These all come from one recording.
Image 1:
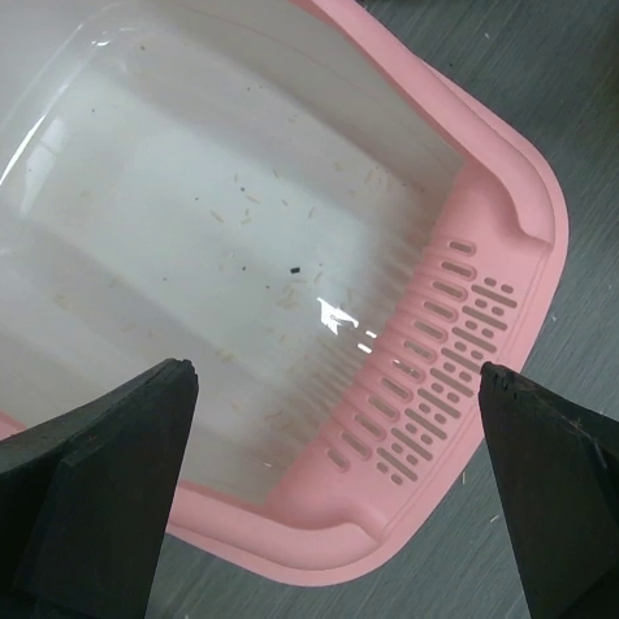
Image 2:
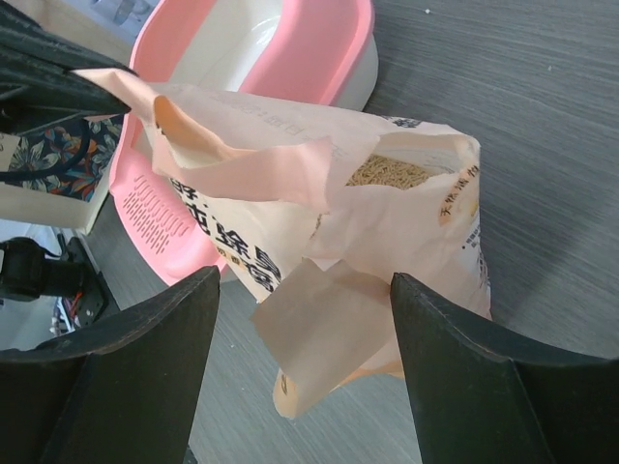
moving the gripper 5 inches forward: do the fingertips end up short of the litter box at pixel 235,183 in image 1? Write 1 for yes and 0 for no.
1
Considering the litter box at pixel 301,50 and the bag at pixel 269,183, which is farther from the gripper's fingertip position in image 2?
The litter box
